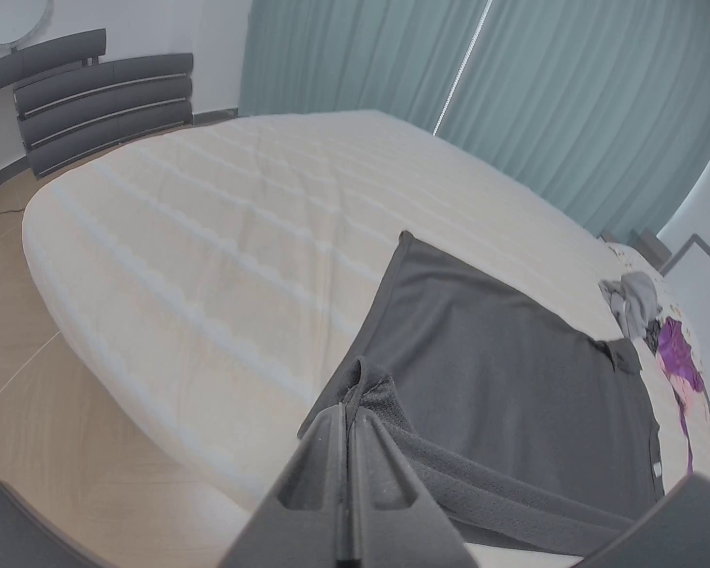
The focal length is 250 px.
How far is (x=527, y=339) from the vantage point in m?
0.285

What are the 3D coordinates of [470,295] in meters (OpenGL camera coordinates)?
(0.148, -0.014, -0.308)

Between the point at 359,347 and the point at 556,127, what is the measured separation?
1.743 m

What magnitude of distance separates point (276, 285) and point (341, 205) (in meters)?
0.185

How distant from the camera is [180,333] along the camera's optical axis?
17.5 cm

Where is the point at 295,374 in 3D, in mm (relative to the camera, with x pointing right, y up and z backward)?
(-46, -71, -186)

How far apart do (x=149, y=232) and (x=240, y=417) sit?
223 mm

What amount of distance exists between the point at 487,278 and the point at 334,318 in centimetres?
24.0

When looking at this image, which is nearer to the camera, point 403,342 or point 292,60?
point 403,342

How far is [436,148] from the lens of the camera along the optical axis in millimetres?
882

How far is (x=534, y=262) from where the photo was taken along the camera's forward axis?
0.462 meters

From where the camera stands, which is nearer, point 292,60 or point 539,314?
point 539,314

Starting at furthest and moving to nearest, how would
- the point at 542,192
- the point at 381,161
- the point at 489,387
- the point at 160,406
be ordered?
1. the point at 542,192
2. the point at 381,161
3. the point at 489,387
4. the point at 160,406

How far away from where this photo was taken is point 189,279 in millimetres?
207

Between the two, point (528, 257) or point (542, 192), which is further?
point (542, 192)

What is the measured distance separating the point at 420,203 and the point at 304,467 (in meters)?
0.472

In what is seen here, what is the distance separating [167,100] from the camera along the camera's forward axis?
123.9cm

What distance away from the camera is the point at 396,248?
33.8 cm

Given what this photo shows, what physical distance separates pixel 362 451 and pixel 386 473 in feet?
0.034

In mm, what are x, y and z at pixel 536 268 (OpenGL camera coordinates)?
(368, 30, -445)

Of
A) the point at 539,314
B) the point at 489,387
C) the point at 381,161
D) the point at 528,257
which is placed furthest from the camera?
the point at 381,161

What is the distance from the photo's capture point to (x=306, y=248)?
0.282m

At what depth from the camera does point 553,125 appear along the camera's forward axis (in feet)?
3.519
